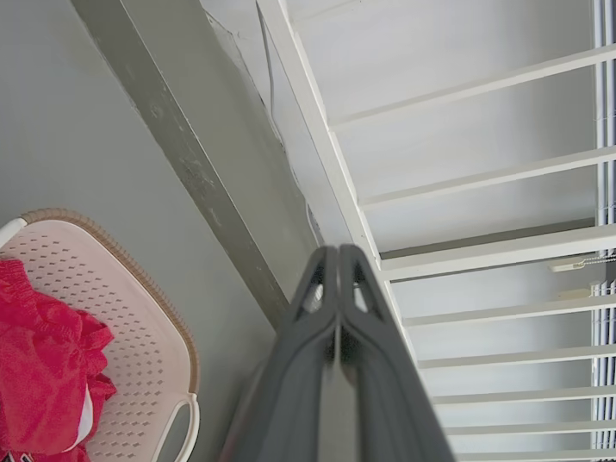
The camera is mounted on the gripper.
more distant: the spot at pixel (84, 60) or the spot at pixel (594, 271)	spot at pixel (594, 271)
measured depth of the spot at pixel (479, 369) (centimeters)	124.0
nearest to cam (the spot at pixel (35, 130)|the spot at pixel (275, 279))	spot at pixel (35, 130)
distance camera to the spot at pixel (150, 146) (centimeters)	70.9
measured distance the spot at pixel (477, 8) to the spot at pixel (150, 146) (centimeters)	69.9
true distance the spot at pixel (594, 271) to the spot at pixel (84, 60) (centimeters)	114.2
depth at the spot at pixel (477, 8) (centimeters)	84.6
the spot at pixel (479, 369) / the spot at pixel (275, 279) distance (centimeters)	75.1
